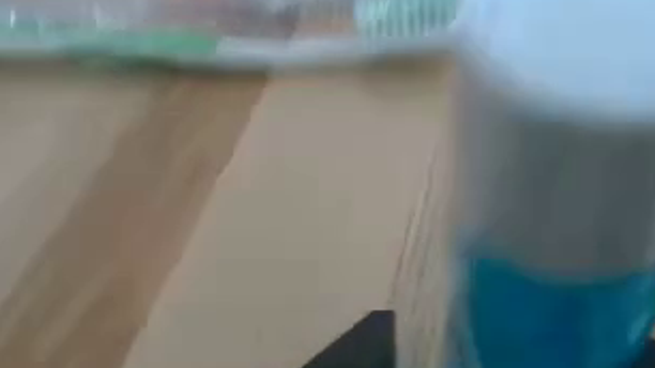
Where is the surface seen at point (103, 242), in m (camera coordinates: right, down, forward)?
(-0.045, 0.012, 0.148)

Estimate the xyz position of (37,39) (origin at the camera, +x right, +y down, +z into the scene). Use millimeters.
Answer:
(-71, -36, 184)

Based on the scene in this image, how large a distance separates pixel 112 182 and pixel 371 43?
0.230 feet

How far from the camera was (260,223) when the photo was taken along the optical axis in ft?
0.489

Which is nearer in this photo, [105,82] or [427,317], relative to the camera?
[427,317]

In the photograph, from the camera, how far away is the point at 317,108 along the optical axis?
17.2cm

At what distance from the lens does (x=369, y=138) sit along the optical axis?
164mm

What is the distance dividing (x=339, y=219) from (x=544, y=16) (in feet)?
0.335

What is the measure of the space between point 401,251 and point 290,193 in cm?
2.8

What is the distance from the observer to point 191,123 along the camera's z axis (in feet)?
0.559

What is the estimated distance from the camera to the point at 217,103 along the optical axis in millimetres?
174

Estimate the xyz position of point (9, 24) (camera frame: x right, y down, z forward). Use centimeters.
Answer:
(-8.0, -4.1, 19.1)

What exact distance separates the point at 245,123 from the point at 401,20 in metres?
0.049

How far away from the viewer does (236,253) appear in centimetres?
14.4

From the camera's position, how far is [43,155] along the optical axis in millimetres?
166

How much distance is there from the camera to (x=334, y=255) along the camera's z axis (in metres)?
0.142

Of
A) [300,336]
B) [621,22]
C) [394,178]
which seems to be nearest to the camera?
[621,22]

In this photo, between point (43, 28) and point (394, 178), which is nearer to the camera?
point (394, 178)

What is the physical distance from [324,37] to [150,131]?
50 mm

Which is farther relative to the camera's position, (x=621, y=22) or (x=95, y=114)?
(x=95, y=114)

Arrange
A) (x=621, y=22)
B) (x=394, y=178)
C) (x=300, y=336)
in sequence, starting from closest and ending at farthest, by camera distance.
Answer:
(x=621, y=22) < (x=300, y=336) < (x=394, y=178)

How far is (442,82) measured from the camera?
0.576 feet
